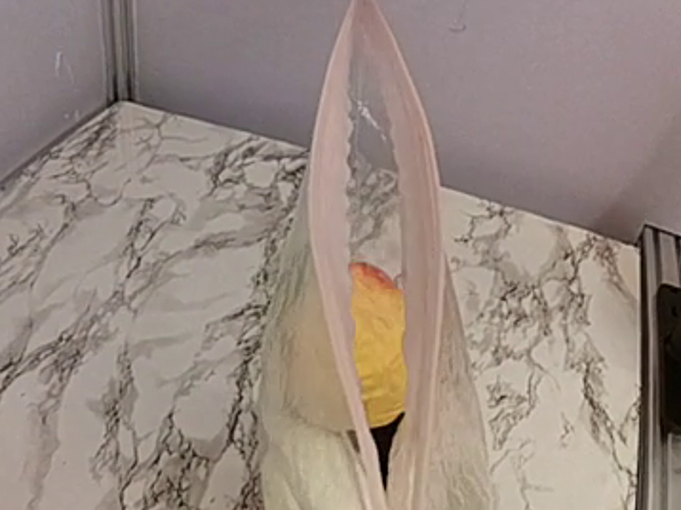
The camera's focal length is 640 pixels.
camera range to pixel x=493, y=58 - 67.2cm
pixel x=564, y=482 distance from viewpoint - 44.6cm
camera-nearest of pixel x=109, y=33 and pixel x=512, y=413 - Pixel x=512, y=413
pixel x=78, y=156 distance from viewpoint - 72.6cm
